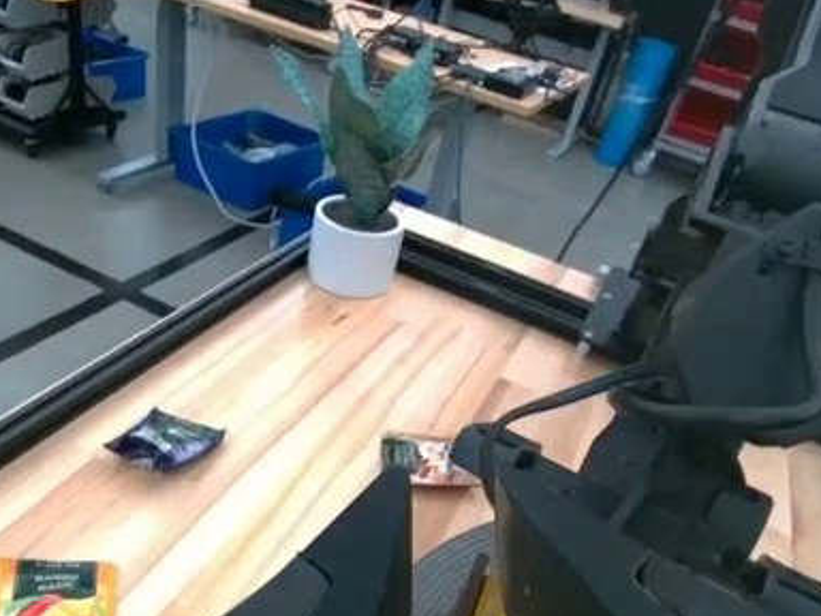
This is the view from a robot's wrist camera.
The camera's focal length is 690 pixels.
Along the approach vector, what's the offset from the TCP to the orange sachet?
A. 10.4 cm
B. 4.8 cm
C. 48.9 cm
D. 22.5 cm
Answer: D
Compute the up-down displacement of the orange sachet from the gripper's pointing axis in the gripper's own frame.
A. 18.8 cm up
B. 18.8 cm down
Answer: B
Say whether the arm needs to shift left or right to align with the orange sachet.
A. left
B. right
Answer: A
